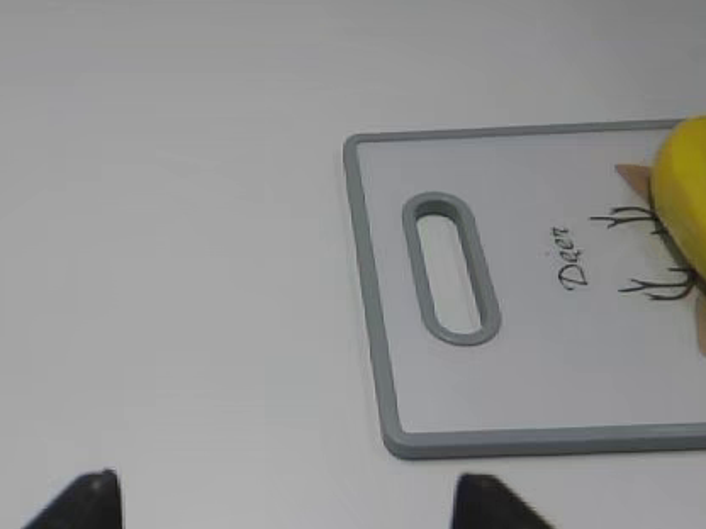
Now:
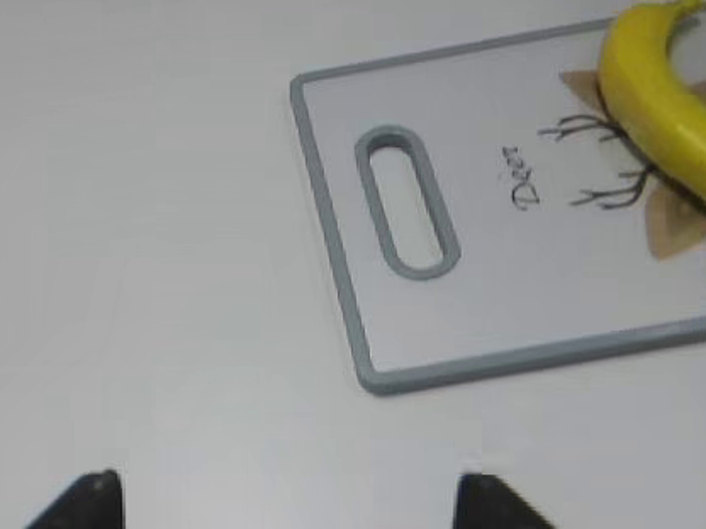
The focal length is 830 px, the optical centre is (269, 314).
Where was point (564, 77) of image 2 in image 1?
[620, 169]
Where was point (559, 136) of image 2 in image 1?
[611, 224]
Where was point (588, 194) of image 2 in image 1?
[637, 283]
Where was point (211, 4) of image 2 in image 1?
[275, 62]
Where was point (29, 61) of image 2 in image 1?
[91, 94]
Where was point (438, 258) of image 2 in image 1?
[478, 327]
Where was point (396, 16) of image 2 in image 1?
[456, 94]
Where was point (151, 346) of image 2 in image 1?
[173, 378]
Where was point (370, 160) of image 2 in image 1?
[417, 223]
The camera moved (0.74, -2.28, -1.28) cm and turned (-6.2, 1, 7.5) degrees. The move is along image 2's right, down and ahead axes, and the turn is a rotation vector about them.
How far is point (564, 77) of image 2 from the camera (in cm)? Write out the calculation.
Same point in image 1: (620, 169)
Lens distortion: small
Corrected for the turn = (620, 169) rotated by (6.2, -1, -7.5) degrees = (584, 31)
Parallax in y = 31 - 77 = -46 px
Pixels from centre = 31 - 314 = -283 px
Depth = (focal length × move down - pixels from centre × move ahead) / parallax = (830 × (-2.28) - (-283) × (-1.28)) / (-46) = (-1892.4 - 362.24) / (-46) = -2254.64 / (-46) = 49.0 cm
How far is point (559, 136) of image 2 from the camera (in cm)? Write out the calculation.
Same point in image 1: (611, 224)
Lens distortion: small
Corrected for the turn = (611, 224) rotated by (6.2, -1, -7.5) degrees = (580, 89)
Parallax in y = 89 - 136 = -47 px
Pixels from centre = 89 - 314 = -225 px
Depth = (focal length × move down - pixels from centre × move ahead) / parallax = (830 × (-2.28) - (-225) × (-1.28)) / (-47) = (-1892.4 - 288) / (-47) = -2180.4 / (-47) = 46.4 cm
